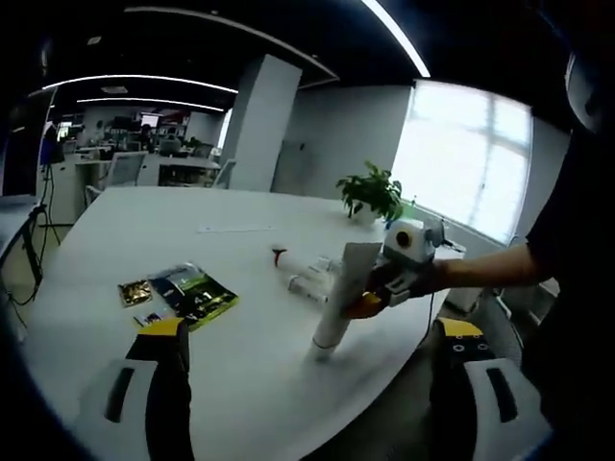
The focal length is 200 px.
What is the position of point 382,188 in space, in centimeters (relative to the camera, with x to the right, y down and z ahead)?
(38.4, -22.4, 103.1)

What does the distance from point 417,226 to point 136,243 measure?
0.600 metres

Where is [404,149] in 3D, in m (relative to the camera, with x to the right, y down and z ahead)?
(1.237, -1.083, 2.366)

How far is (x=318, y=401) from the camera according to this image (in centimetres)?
18.8

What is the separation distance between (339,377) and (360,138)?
3097 millimetres

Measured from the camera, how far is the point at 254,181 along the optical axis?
120.26 inches

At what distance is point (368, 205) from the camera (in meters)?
1.056

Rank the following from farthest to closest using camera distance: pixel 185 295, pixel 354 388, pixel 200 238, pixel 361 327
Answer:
pixel 200 238
pixel 361 327
pixel 185 295
pixel 354 388

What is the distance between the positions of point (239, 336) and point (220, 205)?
688mm

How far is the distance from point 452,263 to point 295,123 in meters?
4.226

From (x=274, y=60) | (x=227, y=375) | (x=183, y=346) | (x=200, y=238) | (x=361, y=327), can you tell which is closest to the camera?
(x=183, y=346)

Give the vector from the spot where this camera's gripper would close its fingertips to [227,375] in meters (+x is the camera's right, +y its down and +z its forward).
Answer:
(-0.104, 0.132, 0.068)

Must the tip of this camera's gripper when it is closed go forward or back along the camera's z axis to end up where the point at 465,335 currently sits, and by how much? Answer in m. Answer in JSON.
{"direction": "back", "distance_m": 0.051}

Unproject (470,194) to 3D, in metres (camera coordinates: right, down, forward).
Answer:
(1.839, -0.415, 1.799)

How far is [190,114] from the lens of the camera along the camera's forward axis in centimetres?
462.4

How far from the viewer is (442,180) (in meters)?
2.043

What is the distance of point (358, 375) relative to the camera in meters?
0.239

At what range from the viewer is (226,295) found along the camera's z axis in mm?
330

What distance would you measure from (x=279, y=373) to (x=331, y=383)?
72mm

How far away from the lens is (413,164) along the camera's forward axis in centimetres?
229.1

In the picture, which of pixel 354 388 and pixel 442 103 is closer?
pixel 354 388

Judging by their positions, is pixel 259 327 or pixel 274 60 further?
pixel 274 60

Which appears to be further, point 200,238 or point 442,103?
point 442,103

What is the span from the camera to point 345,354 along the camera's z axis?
0.275 m

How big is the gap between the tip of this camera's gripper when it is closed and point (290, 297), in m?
0.279

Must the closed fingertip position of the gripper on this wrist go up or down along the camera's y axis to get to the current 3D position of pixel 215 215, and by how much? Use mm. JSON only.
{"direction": "up", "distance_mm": 105}

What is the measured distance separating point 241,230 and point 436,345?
630 millimetres
